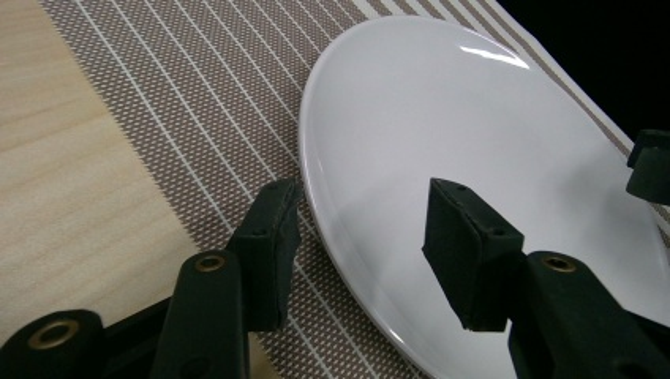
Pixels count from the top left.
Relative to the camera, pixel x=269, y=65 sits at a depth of 163mm.
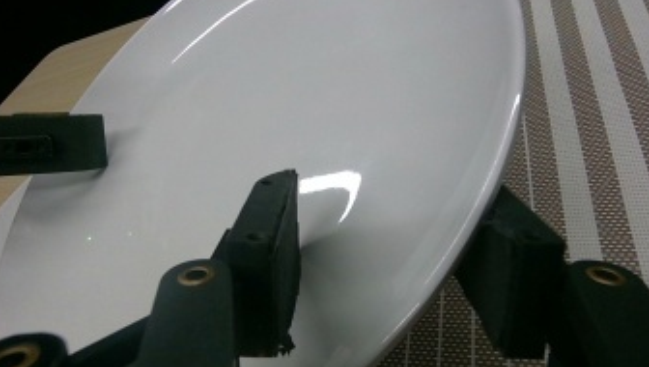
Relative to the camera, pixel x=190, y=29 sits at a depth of 199mm.
